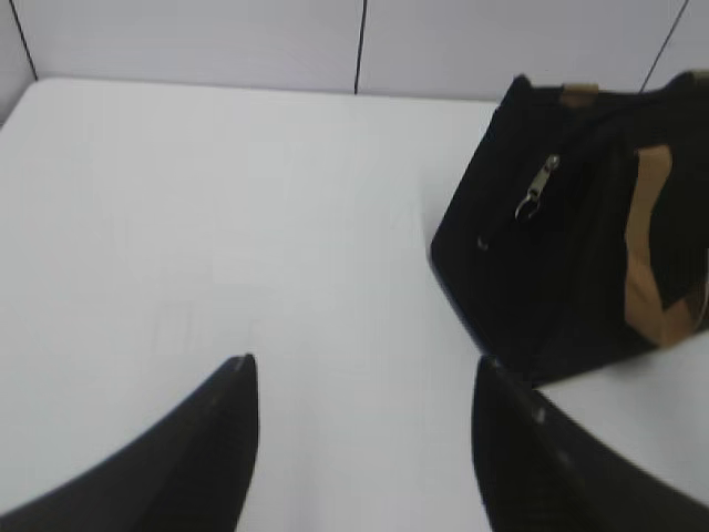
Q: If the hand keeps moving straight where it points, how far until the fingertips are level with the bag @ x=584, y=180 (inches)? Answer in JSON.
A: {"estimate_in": 9.1}
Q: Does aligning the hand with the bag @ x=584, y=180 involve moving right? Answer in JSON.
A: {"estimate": true}
